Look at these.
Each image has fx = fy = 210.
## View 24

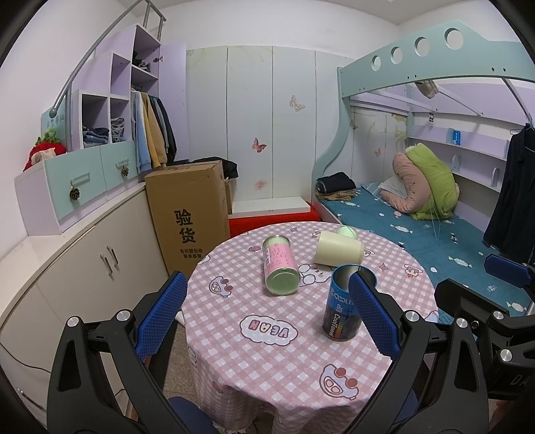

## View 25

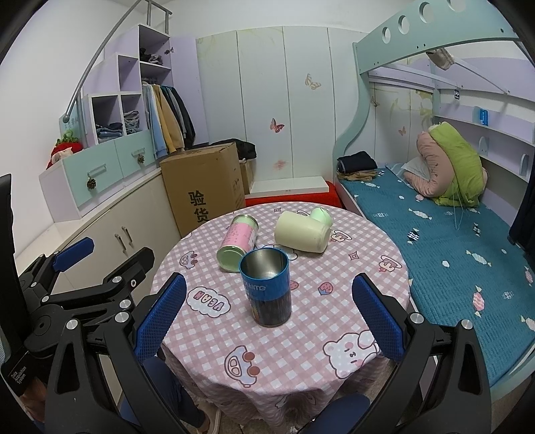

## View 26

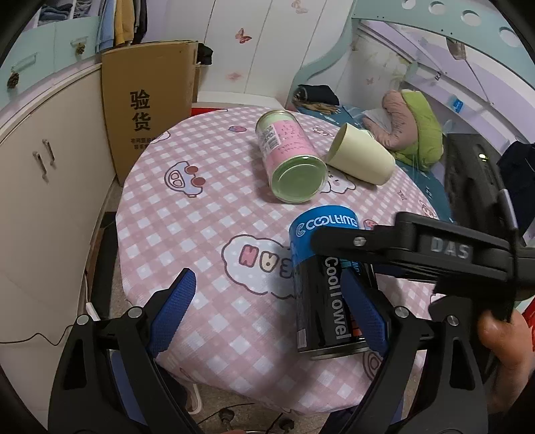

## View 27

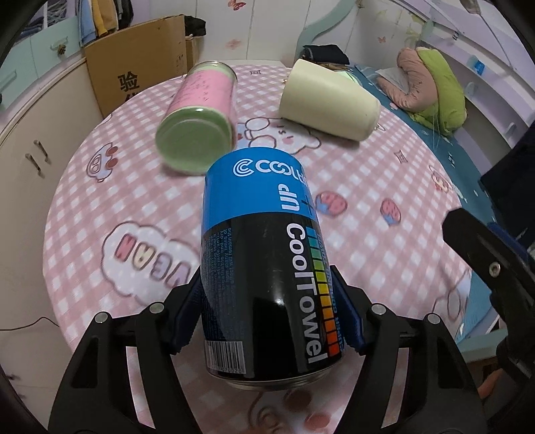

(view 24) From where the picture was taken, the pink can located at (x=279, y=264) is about 364 mm away.
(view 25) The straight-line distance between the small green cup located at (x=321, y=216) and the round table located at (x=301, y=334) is 277 mm.
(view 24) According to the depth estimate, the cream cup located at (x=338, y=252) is 415 mm from the camera.
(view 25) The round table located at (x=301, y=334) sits 269 mm from the camera.
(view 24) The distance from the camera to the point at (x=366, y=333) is 269 mm.
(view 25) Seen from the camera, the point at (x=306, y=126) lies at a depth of 1629 mm.
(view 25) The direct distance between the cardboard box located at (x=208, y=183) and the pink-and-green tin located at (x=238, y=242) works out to 867 mm.
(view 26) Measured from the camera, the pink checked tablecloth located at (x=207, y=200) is 216 mm away.
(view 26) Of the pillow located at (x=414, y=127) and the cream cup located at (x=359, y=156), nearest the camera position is the cream cup.
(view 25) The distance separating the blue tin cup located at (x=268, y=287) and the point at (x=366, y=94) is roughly 1840 mm.
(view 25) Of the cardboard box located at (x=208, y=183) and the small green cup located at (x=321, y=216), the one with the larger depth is the cardboard box.
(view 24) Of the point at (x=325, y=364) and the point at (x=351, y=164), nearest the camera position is the point at (x=325, y=364).
